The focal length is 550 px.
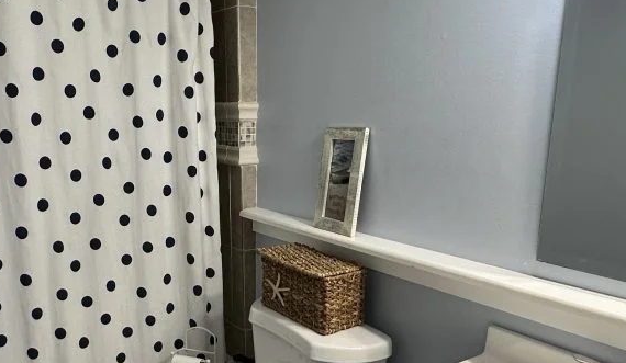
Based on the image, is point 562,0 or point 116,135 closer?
point 562,0

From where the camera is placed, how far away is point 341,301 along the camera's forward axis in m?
1.45

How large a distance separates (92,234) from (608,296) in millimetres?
1363

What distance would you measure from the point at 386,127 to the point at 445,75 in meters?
0.21

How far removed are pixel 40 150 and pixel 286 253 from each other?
789 millimetres

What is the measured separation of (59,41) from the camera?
1569mm

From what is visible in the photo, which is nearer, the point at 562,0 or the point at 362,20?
the point at 562,0

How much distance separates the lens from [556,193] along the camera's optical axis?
3.92ft

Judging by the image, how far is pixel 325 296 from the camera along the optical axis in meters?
1.41

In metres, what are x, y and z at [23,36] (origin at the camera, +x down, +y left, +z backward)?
(-0.41, 0.83, -1.50)

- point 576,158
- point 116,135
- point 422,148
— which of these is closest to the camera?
point 576,158

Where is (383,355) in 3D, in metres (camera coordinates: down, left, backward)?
(0.45, -0.17, -1.41)

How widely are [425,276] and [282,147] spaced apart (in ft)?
2.25

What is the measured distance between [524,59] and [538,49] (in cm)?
3

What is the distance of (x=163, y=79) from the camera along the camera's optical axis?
1.78 m

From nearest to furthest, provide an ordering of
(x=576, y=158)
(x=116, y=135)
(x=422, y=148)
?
(x=576, y=158), (x=422, y=148), (x=116, y=135)

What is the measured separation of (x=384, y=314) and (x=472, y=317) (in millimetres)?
260

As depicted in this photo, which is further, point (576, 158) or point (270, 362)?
point (270, 362)

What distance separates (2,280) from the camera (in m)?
1.50

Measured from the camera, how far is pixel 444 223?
1.40m

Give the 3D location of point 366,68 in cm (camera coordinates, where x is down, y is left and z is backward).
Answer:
(-29, -13, -155)

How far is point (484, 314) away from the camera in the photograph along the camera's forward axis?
4.29 ft

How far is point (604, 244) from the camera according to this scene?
113 centimetres
